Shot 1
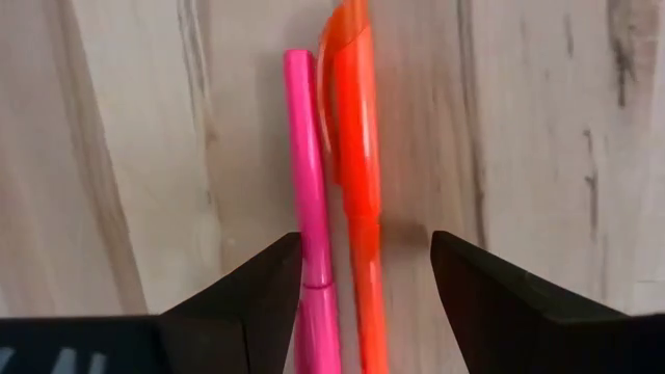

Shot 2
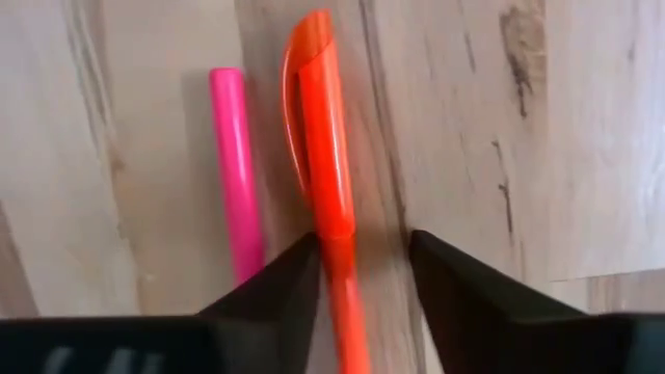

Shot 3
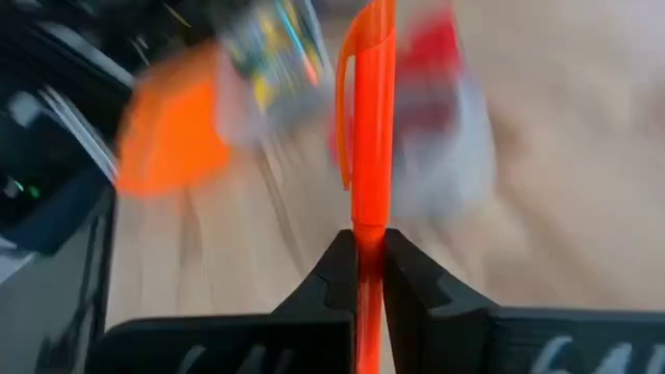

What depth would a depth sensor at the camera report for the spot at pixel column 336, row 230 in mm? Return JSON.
{"result_mm": 253}
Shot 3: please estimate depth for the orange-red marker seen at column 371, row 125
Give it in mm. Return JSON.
{"result_mm": 91}
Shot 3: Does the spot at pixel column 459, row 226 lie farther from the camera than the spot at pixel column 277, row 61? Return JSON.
{"result": false}
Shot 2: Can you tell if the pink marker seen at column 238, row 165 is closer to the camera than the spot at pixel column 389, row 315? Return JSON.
{"result": true}
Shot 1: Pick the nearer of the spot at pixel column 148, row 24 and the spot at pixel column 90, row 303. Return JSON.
{"result": "spot at pixel column 148, row 24"}
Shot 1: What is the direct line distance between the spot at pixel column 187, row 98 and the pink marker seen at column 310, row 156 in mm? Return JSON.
{"result_mm": 49}
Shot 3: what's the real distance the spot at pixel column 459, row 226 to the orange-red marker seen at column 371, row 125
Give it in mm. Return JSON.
{"result_mm": 140}
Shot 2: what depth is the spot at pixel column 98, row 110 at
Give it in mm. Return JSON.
{"result_mm": 96}
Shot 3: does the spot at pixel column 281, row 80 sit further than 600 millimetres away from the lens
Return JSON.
{"result": false}
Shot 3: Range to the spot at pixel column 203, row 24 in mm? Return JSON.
{"result_mm": 514}
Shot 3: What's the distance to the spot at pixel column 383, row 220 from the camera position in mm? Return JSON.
{"result_mm": 96}
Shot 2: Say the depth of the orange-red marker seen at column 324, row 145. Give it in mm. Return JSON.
{"result_mm": 85}
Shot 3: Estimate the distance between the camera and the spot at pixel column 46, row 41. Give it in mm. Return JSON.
{"result_mm": 466}
